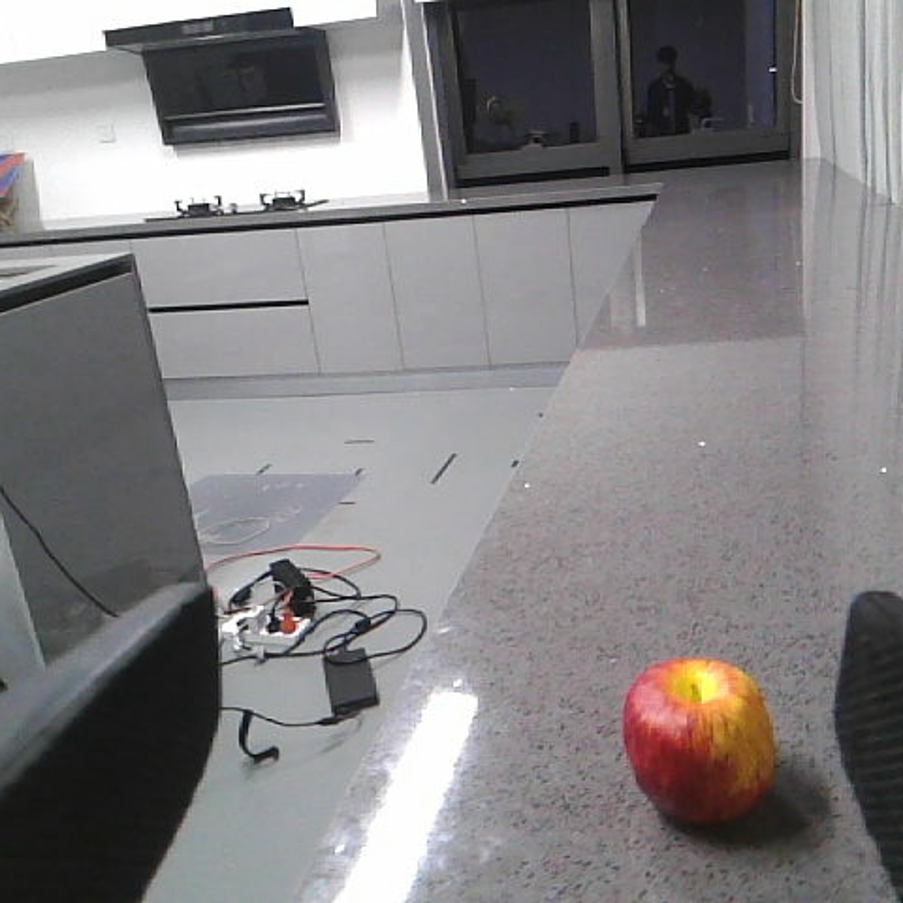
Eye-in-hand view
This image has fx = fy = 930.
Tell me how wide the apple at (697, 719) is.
Looks like 6.7 centimetres.
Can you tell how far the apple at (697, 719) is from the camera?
Maybe 41.6 centimetres.
